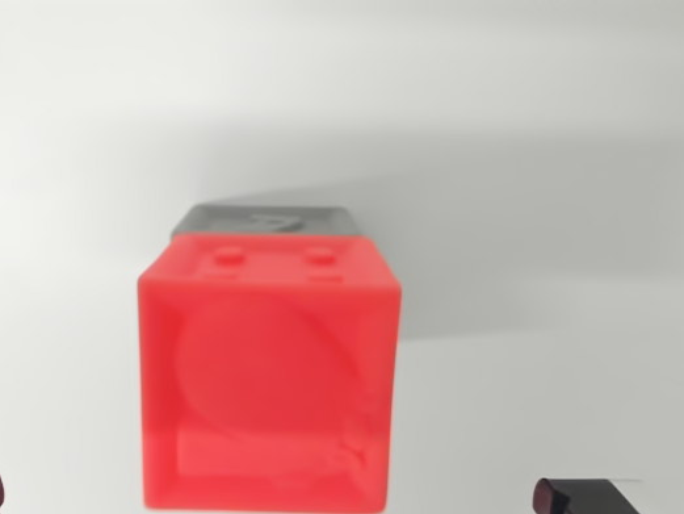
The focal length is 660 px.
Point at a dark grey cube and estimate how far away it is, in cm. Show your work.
Location: (265, 217)
Edge pixels: (180, 221), (350, 217)
Size in pixels = √((350 − 180)² + (221 − 217)²) = 170 px
True size ≈ 6.0 cm
Distance = focal length × true size / size in pixels = 660 × 6.0 / 170 = 23.3 cm
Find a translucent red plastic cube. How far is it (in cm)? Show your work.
Location: (265, 380)
Edge pixels: (140, 355), (394, 362)
Size in pixels = √((394 − 140)² + (362 − 355)²) = 254 px
True size ≈ 5.4 cm
Distance = focal length × true size / size in pixels = 660 × 5.4 / 254 = 14.0 cm
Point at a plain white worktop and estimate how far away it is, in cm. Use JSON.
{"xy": [9, 196], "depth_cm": 23.4}
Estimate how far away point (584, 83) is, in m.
0.22
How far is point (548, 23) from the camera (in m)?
0.22
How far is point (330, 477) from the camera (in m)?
0.15
